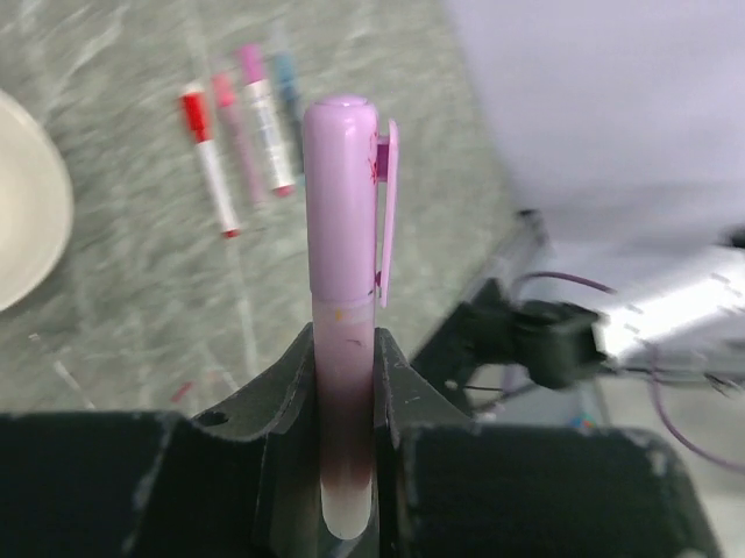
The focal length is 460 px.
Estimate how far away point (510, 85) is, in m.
0.664
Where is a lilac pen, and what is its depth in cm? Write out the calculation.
Location: (226, 99)
Edge pixels: (217, 72), (259, 202)
Size in pixels = √((259 - 217)² + (202 - 72)²) = 137 px
True size ≈ 10.3 cm
Depth = focal length · true size / size in pixels = 460 · 10.3 / 137 = 34.6 cm
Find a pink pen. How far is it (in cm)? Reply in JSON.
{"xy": [347, 157], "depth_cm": 8.1}
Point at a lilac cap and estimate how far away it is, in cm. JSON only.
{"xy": [249, 52], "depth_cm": 36.8}
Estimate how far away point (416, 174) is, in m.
0.523
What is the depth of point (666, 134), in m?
0.587
